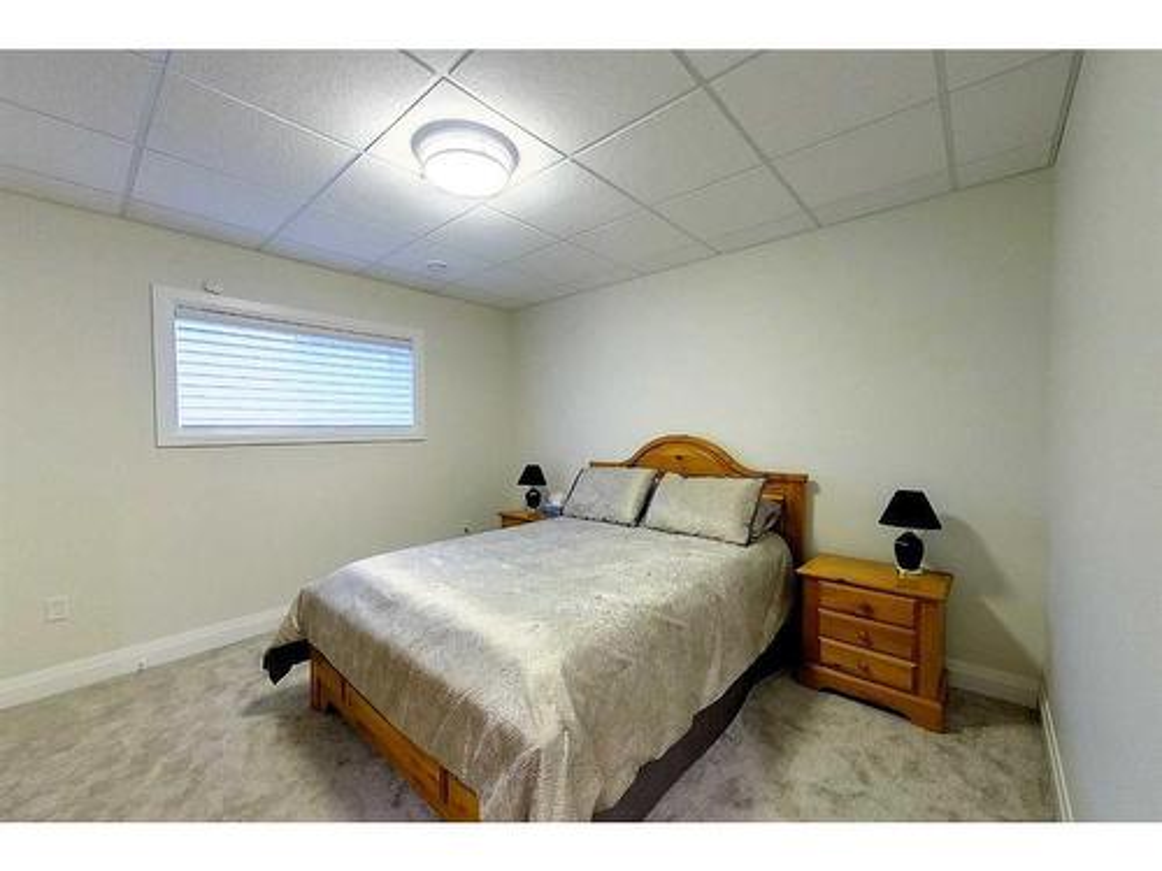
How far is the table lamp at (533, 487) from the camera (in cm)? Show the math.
Edge pixels: (524, 465), (541, 507)
Physical span ≈ 35.9 cm
Span in the image = √((541 − 524)² + (507 − 465)²) = 45 px
Focal length ≈ 480 px
Distance from the camera = focal length × physical span / span in the image = 480 × 35.9 / 45 = 382.9 cm
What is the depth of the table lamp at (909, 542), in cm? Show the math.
Edge pixels: (910, 488), (910, 573)
Physical span ≈ 37.5 cm
Span in the image = 573 − 488 = 85 px
Distance from the camera = focal length × physical span / span in the image = 480 × 37.5 / 85 = 211.8 cm
